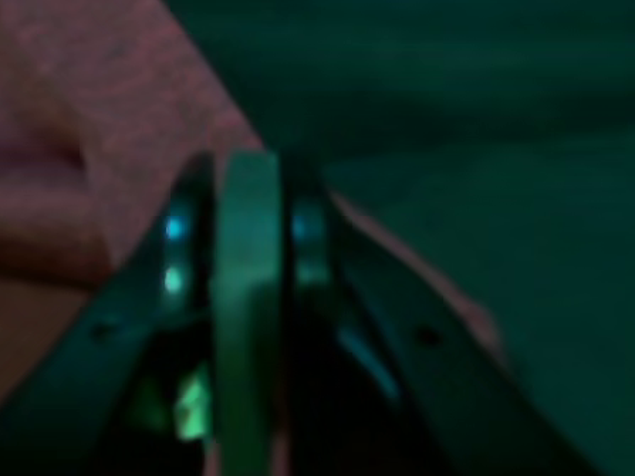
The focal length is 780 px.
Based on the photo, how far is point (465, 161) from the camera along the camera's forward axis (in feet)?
0.612

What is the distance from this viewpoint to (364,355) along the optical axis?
7.9cm

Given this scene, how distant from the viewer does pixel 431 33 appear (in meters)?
0.187

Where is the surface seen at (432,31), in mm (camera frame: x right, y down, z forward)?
(27, -48, 187)

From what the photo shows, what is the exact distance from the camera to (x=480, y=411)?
7.0 cm

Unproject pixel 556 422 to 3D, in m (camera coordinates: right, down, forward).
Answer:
(0.055, 0.043, 0.185)

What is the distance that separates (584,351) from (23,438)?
0.490 feet

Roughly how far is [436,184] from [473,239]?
0.61 inches

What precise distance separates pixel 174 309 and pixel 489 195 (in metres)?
0.119

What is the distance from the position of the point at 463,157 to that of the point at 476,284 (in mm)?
30

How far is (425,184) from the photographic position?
186 mm

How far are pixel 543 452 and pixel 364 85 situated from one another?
132mm

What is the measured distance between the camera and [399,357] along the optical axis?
0.076 meters

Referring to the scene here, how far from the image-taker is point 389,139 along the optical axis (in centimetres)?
18.6

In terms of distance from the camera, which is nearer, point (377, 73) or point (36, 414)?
point (36, 414)

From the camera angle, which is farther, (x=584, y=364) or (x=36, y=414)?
(x=584, y=364)

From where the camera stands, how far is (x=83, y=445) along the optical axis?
0.064 meters

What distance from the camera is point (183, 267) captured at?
0.088 m

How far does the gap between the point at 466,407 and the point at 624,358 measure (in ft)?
0.424

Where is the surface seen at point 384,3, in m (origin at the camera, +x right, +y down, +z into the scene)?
(0.015, -0.055, 0.187)

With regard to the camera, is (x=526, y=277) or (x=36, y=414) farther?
(x=526, y=277)
